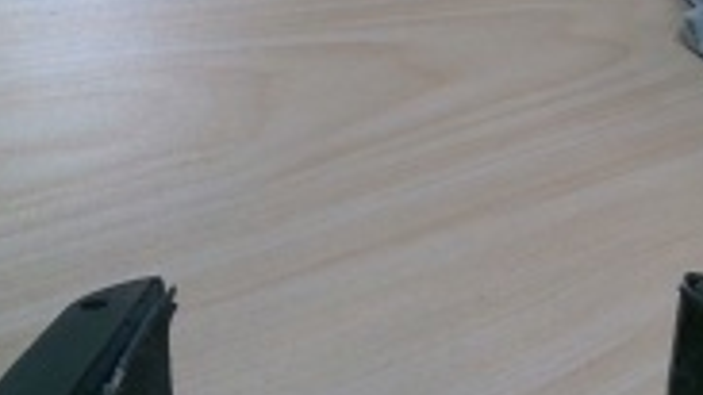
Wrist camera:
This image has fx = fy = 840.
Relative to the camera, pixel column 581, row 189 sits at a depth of 0.234 m.
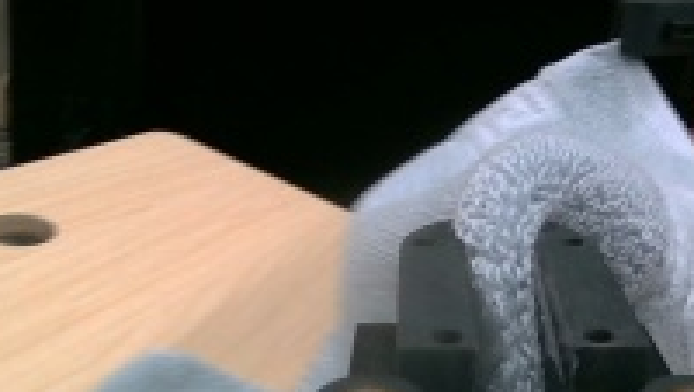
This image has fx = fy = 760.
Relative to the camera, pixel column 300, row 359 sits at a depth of 0.517 m.
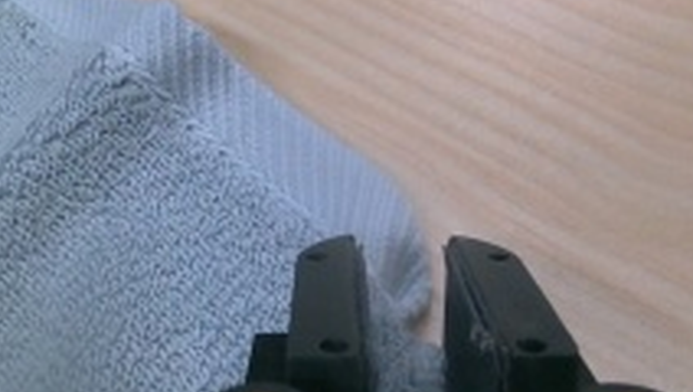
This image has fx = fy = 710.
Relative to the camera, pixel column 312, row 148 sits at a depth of 0.130 m.
